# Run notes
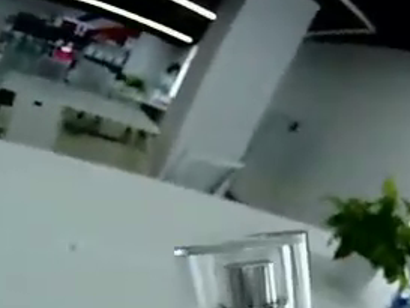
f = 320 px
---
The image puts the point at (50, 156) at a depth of 1.00 m.
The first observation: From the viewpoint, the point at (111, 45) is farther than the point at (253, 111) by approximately 2.31 m.
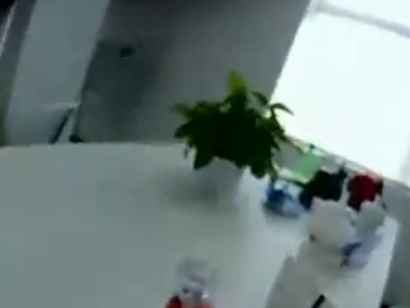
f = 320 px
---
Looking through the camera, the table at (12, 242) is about 0.49 m away.
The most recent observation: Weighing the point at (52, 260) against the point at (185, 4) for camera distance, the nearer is the point at (52, 260).
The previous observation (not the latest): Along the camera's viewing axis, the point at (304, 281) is 0.07 m out.
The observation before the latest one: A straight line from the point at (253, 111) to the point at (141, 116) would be 1.04 m long.
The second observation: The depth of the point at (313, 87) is 2.26 m.
